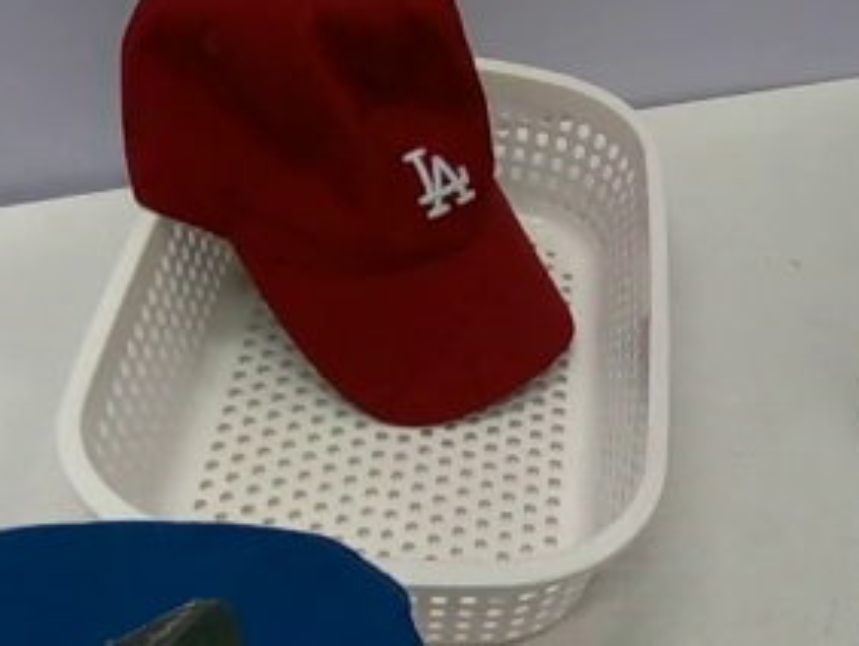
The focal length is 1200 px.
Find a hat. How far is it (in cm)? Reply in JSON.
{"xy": [300, 80], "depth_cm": 51.6}
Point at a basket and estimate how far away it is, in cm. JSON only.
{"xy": [199, 415], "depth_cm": 57.3}
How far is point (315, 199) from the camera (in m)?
0.55
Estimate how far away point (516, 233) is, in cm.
63.0
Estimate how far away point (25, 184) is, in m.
0.66
